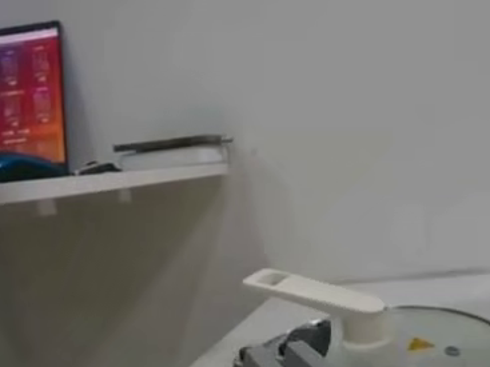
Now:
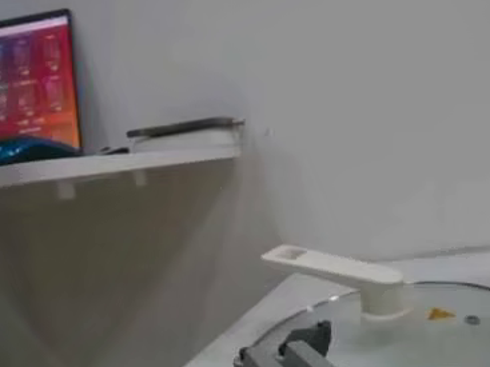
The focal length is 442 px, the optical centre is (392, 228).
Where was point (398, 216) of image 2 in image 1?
[385, 237]
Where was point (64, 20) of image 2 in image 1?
[54, 32]
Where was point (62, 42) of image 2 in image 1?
[51, 53]
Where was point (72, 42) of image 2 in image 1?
[62, 53]
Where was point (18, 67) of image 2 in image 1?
[5, 77]
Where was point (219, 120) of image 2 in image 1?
[208, 138]
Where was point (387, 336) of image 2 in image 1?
[368, 365]
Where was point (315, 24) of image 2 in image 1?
[307, 45]
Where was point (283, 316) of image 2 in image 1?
[265, 339]
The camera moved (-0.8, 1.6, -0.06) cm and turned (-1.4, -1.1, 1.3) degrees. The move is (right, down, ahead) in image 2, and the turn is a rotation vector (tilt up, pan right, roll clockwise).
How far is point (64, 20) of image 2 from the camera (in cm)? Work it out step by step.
Match in image 1: (54, 32)
Lens distortion: too large to triangulate
Depth by eye ≈ 69.5 cm
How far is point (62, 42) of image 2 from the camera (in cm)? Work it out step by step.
Match in image 1: (51, 53)
Lens distortion: too large to triangulate
Depth by eye ≈ 69.6 cm
